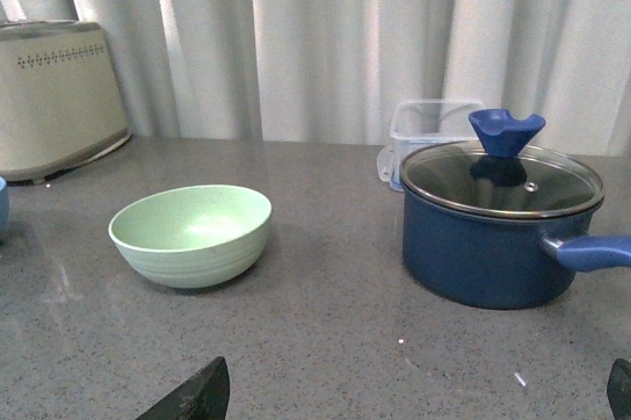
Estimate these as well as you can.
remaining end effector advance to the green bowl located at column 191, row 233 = 34.1 centimeters
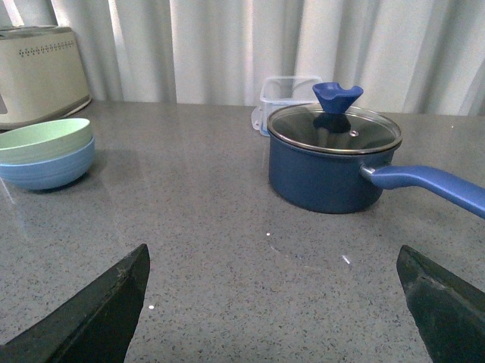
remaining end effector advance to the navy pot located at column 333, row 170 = 23.1 centimeters
